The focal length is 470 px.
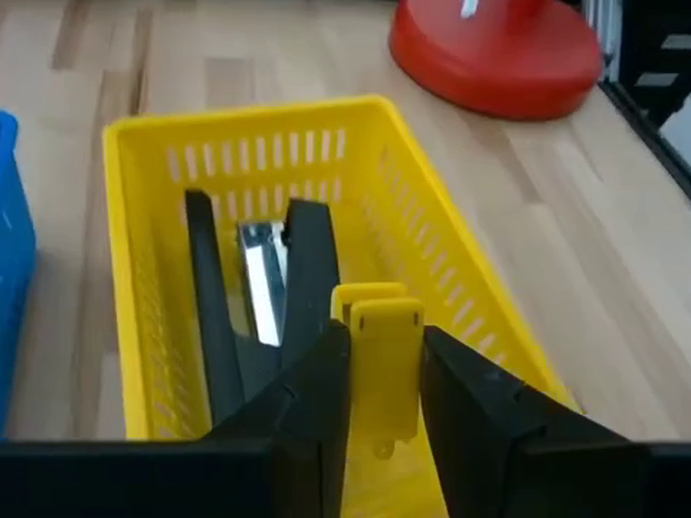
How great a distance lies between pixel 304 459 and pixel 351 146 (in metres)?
0.165

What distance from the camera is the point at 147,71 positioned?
0.907 feet

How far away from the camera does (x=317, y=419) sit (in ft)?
0.214

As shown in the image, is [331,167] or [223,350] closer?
[223,350]

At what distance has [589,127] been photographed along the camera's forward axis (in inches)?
12.00

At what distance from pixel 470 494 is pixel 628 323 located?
0.185 m

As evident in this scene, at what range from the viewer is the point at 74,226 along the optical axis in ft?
0.676

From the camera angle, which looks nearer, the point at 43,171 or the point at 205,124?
the point at 205,124

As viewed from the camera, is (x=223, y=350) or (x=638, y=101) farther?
(x=638, y=101)

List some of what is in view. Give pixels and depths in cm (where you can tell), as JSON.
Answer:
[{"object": "stapler", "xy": [255, 311], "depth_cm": 16.5}, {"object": "yellow basket", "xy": [462, 338]}]

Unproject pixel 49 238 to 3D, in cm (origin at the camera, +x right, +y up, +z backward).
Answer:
(-12.9, 0.9, -20.1)

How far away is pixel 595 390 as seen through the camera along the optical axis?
19.8 cm

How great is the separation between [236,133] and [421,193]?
0.075m

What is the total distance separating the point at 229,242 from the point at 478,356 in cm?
13.5

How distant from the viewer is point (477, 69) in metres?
0.284

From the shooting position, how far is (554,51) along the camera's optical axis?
304 millimetres

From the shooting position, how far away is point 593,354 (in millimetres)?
208

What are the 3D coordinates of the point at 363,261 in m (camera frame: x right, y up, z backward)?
(0.008, -0.001, -0.213)
